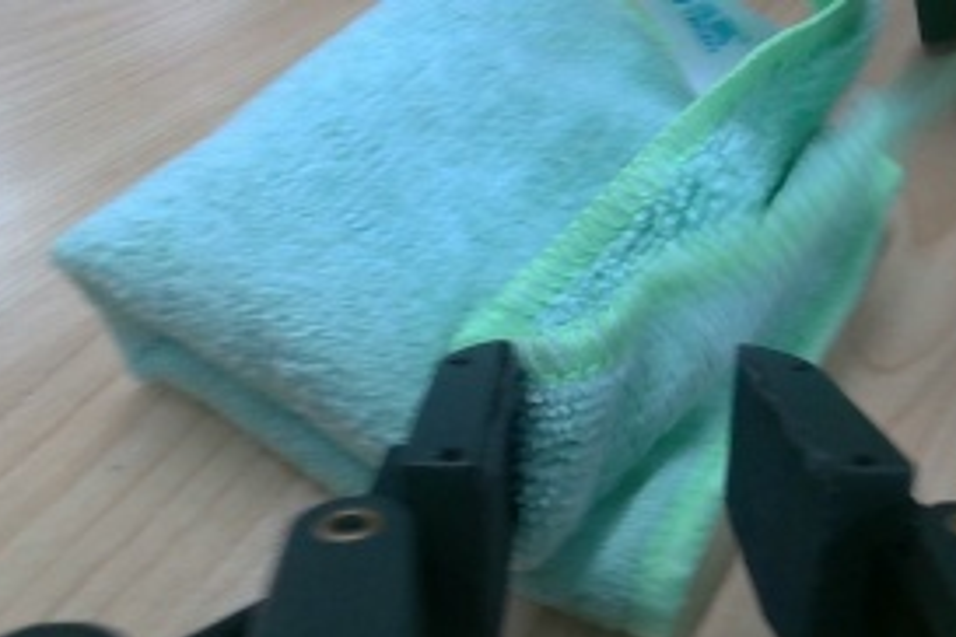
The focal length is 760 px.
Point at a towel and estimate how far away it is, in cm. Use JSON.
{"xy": [534, 180], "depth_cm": 14.2}
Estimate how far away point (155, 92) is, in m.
0.191
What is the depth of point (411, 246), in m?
0.128
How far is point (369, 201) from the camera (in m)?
0.130
